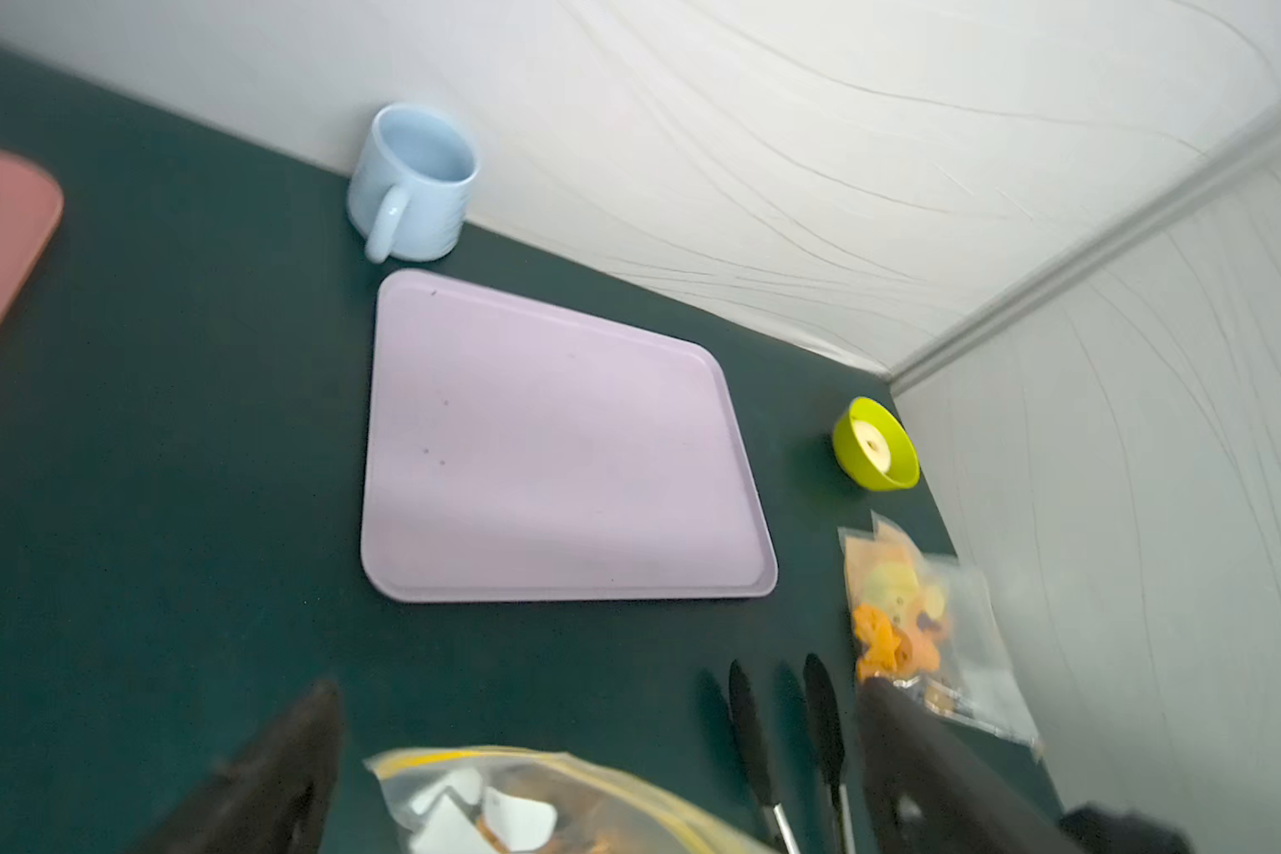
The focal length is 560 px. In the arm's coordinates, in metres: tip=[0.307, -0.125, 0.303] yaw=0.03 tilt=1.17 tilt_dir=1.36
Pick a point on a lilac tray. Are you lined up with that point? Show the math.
Lilac tray: at (558, 472)
Where the gripper would land if it went straight down: (326, 808)
Error right in the picture ≈ 0.125 m
Error up in the picture ≈ 0.224 m
Picture right, in the arm's axes = (cos(yaw), sin(yaw)) = (cos(0.03), sin(0.03)) = (1.000, 0.030)
Picture up, in the arm's axes = (-sin(yaw), cos(yaw)) = (-0.030, 1.000)
Move = error right * picture right + error up * picture up = 0.125 * (1.000, 0.030) + 0.224 * (-0.030, 1.000) = (0.118, 0.228) m
Goal = tip + move = (0.307, -0.125) + (0.118, 0.228) = (0.425, 0.103) m
Distance to move = sqrt(0.118^2 + 0.228^2) = 0.257 m
Lined up (within 0.02 m)? 0.257 >= 0.02, so no
